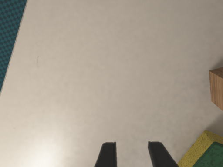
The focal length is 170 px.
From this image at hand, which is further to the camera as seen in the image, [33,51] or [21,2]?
[21,2]

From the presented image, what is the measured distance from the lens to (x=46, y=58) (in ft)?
0.59

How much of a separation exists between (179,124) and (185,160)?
0.05 metres

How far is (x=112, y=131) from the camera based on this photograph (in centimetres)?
21.7

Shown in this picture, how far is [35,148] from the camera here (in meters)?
0.23

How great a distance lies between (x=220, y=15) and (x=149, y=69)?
85 mm

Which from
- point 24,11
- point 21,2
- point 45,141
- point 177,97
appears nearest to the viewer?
point 24,11

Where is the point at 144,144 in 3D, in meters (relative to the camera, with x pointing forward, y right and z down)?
(0.225, 0.045, 0.082)

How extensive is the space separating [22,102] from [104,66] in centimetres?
10.9

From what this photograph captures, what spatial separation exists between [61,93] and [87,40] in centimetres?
7.0

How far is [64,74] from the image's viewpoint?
0.19m

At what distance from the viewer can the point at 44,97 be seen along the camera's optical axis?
198mm

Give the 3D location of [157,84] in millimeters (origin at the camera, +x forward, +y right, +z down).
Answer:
(192, 53, 1)

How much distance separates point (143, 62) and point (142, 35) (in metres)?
0.03

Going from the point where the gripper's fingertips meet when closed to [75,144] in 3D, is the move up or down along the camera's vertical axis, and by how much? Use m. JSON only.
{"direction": "down", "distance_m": 0.052}

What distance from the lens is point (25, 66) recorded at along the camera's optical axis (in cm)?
18.4

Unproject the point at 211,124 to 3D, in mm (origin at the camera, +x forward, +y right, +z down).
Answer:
(212, 127, 52)

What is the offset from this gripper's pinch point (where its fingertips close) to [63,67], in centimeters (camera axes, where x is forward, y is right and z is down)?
(10.2, -6.3, -4.7)

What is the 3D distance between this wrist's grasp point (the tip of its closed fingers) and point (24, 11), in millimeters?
161

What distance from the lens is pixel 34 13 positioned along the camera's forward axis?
164mm

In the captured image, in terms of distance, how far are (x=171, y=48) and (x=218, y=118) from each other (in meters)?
0.11

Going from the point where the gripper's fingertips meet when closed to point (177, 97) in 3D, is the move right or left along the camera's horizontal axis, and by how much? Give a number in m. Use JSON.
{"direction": "right", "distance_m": 0.068}

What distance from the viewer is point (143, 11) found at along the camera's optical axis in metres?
0.16

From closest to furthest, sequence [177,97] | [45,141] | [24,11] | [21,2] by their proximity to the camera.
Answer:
[24,11], [177,97], [45,141], [21,2]

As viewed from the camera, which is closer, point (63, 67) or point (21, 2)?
point (63, 67)

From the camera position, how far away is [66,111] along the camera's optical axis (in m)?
0.21

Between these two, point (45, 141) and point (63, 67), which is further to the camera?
point (45, 141)
